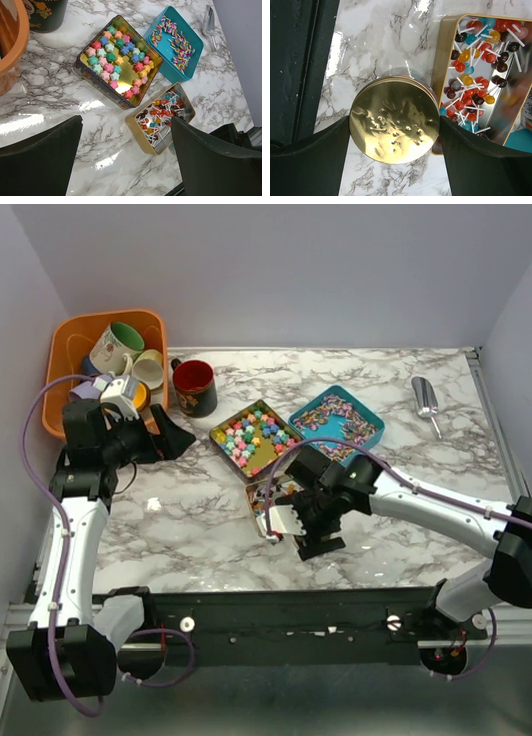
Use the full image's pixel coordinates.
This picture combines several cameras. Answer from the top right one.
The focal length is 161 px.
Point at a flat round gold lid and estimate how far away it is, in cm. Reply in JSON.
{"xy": [393, 118], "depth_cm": 13.7}
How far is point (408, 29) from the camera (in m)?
0.20
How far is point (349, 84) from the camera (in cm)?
23.0
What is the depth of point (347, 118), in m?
0.14
